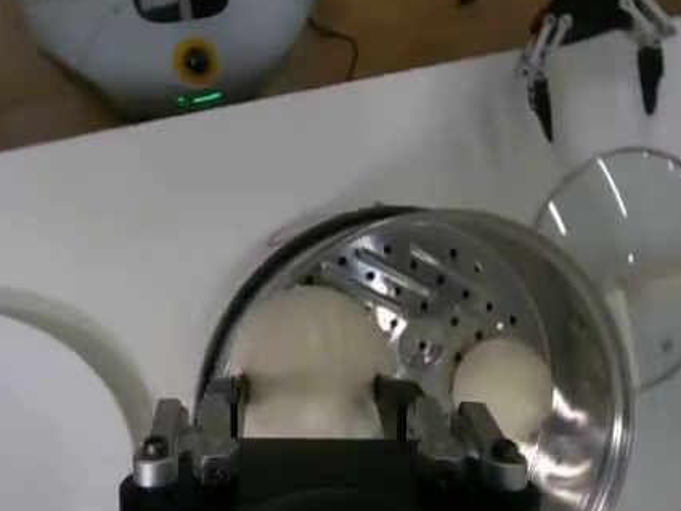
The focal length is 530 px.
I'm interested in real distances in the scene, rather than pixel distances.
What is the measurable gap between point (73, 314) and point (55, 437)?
0.369ft

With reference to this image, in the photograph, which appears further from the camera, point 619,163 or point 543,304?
point 619,163

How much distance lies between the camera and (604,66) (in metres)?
0.626

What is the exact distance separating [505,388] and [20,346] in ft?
1.294

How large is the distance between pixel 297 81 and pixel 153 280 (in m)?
0.913

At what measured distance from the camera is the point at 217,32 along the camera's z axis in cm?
94.7

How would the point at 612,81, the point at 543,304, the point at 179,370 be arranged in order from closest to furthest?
1. the point at 543,304
2. the point at 179,370
3. the point at 612,81

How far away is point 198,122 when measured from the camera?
48.2 centimetres

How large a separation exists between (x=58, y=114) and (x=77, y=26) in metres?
0.269

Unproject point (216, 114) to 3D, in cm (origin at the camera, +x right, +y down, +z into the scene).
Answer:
(-11.8, -13.2, 48.7)

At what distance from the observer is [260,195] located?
1.663ft

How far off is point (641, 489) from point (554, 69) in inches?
20.81

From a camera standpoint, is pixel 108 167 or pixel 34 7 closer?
pixel 108 167

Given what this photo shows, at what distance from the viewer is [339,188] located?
533 millimetres

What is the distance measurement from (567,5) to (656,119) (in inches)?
8.74

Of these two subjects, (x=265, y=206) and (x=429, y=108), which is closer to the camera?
(x=265, y=206)

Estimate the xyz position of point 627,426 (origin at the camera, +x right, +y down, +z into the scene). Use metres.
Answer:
(0.197, 0.119, 0.382)

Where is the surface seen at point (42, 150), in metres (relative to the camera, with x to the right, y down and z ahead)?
(-0.261, -0.093, 0.437)

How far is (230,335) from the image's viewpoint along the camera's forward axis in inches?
12.54

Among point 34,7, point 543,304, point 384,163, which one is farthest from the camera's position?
point 34,7

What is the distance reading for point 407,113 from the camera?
1.811 ft

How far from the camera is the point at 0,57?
1051 mm

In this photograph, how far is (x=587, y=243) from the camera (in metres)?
0.635
